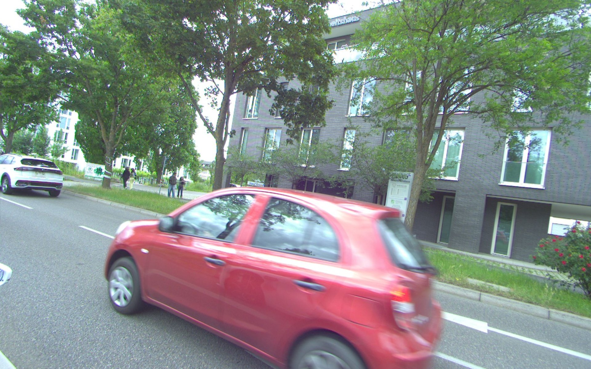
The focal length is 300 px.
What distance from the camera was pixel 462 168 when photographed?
15665 mm

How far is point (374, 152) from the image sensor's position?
630 inches

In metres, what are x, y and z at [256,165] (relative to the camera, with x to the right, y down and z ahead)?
(-2.78, -1.81, 20.86)

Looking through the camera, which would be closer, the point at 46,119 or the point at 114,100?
the point at 114,100

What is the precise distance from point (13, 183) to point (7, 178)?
0.63 meters

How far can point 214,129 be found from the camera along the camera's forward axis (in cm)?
1197

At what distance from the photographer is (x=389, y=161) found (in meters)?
14.3

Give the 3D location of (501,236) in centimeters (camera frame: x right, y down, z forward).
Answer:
(1067, 221, 1584)

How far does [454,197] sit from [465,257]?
16.6m

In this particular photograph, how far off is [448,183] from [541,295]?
10.9 m

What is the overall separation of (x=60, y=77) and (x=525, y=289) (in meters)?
21.7

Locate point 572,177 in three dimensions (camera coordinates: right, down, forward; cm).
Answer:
(1197, -62, 1318)

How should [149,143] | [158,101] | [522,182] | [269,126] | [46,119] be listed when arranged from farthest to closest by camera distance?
[149,143] → [46,119] → [269,126] → [158,101] → [522,182]

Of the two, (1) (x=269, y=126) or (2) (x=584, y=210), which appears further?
(1) (x=269, y=126)

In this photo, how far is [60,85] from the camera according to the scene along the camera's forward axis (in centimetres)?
1817

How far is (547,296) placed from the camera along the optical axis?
567cm

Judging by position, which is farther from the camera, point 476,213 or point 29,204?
point 476,213

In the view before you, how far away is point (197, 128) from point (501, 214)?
106 ft

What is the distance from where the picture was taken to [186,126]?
34.1 m

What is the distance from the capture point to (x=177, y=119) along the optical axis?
3357 centimetres

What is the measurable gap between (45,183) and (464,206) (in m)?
18.4

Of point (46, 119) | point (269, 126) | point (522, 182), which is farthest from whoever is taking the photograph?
point (46, 119)

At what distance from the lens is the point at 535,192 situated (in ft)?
45.5
